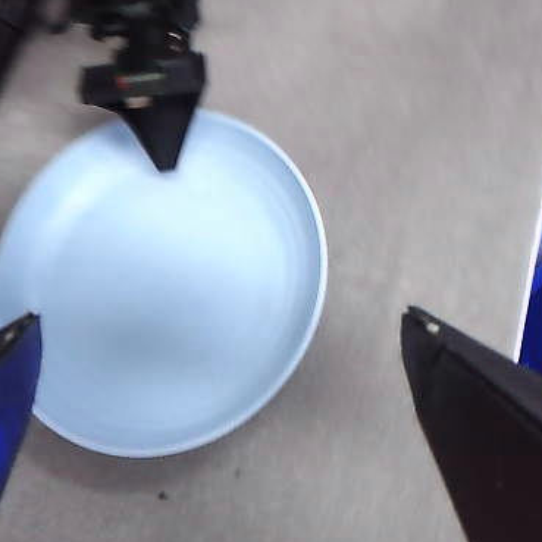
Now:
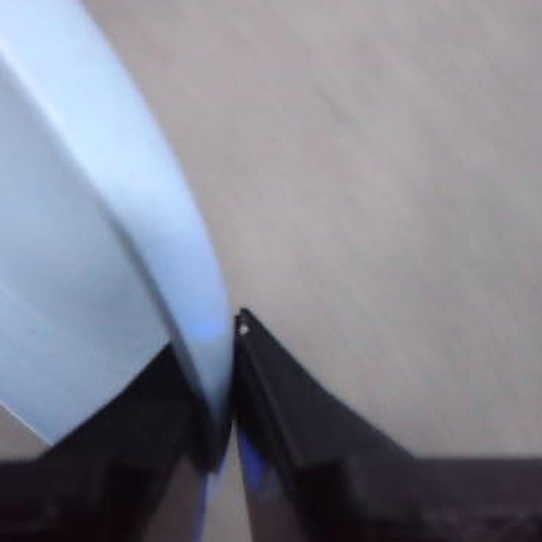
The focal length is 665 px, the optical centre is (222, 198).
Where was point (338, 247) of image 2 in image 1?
[371, 22]
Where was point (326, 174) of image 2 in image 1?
out of view
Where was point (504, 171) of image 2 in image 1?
out of view
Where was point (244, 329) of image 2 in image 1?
on the gripper
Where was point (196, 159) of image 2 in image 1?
out of view
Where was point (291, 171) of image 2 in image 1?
out of view
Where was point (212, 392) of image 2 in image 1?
on the gripper
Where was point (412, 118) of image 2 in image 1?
out of view
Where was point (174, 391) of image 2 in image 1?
on the gripper
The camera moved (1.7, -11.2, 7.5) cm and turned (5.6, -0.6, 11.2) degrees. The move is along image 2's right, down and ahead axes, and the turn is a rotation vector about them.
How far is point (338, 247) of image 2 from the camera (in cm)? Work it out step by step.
Match in image 1: (371, 22)
Lens distortion: small
Without the rotation = (371, 22) rotated by (-5.6, 0.6, -11.2) degrees = (345, 64)
Parallax in y = 64 - 247 = -183 px
Pixels from centre = 64 - 198 = -134 px
Depth = (focal length * move down - pixels from centre * move ahead) / parallax = (665 * (-11.2) - (-134) * 7.5) / (-183) = (-7448 - (-1005)) / (-183) = -6443 / (-183) = 35.2 cm
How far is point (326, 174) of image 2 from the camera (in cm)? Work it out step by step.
Match in image 1: out of view, so can't triangulate
Estimated depth ≈ 37.0 cm
